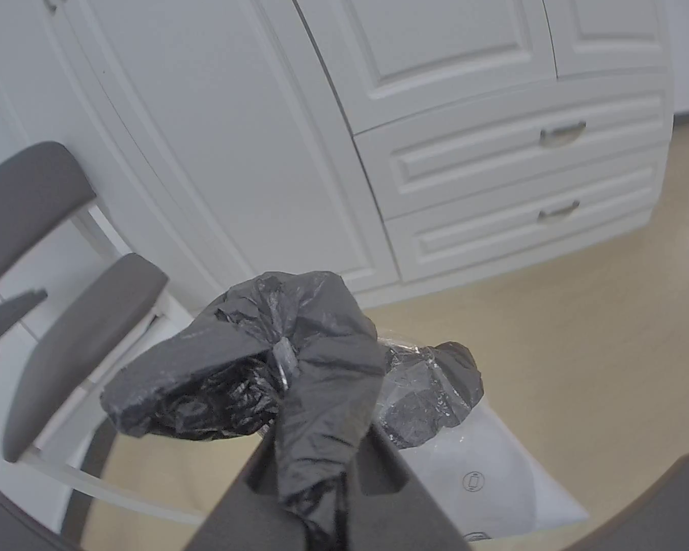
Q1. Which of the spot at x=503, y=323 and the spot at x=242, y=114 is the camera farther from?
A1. spot at x=503, y=323

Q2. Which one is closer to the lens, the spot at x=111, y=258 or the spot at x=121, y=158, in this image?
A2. spot at x=121, y=158

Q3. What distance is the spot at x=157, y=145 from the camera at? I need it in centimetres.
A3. 40.7

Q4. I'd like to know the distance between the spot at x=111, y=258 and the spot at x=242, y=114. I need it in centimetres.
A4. 60.8

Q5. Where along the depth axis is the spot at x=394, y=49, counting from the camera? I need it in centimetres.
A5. 32.1

